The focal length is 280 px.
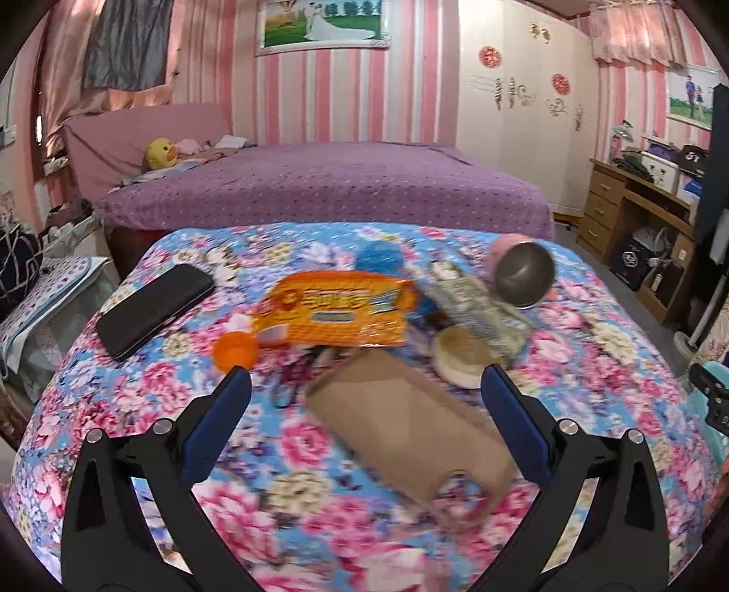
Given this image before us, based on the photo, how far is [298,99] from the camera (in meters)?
2.279

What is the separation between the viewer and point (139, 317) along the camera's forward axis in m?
0.224

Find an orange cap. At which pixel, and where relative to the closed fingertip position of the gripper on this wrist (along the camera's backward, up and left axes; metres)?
[235, 349], offset (-0.084, -0.015, 0.107)

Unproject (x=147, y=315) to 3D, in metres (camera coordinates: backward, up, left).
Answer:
(-0.229, -0.026, 0.225)

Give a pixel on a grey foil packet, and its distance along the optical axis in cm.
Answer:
[474,305], 21.9 cm

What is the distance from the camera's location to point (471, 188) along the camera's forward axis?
0.891 metres

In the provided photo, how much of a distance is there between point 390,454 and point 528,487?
3.76 inches

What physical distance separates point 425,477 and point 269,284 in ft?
0.805

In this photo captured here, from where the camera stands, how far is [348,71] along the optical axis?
2133 millimetres

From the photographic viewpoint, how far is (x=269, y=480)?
0.134 metres

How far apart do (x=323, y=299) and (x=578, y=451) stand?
0.197 metres

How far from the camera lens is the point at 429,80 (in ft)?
7.115

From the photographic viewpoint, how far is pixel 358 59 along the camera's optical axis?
80.96 inches

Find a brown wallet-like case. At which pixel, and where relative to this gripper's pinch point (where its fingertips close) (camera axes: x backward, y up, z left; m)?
(410,424), offset (-0.041, -0.055, -0.031)

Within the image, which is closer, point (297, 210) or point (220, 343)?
point (220, 343)

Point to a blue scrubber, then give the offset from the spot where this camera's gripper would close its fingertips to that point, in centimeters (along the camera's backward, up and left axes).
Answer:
(378, 257), offset (-12.1, 6.3, -1.3)

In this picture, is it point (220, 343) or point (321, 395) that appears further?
point (220, 343)

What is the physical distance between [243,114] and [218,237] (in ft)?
9.151

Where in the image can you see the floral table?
[615, 346]

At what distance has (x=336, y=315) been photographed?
0.214 m

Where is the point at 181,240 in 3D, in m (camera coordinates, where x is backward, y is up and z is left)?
(-0.396, 0.083, 0.307)

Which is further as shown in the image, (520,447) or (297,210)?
(297,210)

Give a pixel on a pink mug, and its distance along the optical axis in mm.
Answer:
[522,271], 291 mm
